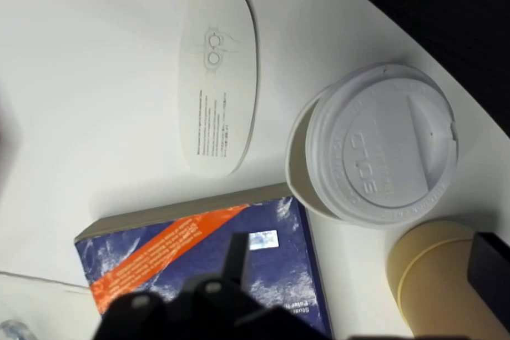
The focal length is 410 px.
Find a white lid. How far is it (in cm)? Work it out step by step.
Pixel: (384, 147)
Edges: (368, 67), (392, 224)
Apparent size = √((392 − 368)² + (224 − 67)²) = 159 px
Physical size ≈ 8.4 cm
Distance from the camera = focal length × physical size ÷ apparent size = 410 × 8.4 ÷ 159 = 21.7 cm
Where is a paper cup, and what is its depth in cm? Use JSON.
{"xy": [299, 158], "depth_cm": 23.4}
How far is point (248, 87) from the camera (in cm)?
32.9
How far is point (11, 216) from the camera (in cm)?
36.5
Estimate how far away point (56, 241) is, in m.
0.371
